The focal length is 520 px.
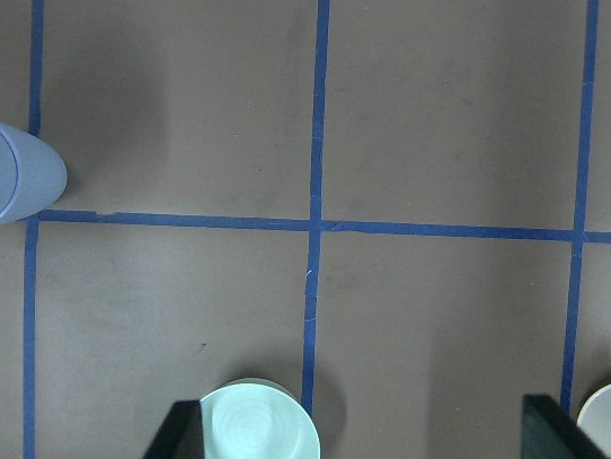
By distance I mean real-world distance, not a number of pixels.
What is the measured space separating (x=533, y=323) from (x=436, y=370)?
0.10 meters

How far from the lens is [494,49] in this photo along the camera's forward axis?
44.9cm

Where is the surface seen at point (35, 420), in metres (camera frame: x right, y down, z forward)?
(-0.239, 0.169, 0.473)

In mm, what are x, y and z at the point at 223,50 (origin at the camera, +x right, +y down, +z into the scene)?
(-70, -154, 449)

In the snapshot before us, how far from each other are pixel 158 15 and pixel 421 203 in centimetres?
27.8

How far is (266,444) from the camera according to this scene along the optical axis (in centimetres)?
47.5

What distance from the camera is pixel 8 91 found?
0.45m

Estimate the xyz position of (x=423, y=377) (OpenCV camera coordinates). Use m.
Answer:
(0.106, 0.133, 0.472)

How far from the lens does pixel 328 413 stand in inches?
18.68

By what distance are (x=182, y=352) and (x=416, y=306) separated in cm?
21.2

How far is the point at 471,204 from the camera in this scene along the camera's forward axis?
1.508ft

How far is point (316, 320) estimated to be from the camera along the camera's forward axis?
0.47 metres

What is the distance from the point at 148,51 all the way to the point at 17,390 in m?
0.32

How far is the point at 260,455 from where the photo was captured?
1.563 ft

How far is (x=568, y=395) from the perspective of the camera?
18.67 inches

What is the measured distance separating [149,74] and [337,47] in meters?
0.16

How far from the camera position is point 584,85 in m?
0.45

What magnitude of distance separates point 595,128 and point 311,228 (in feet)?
0.88
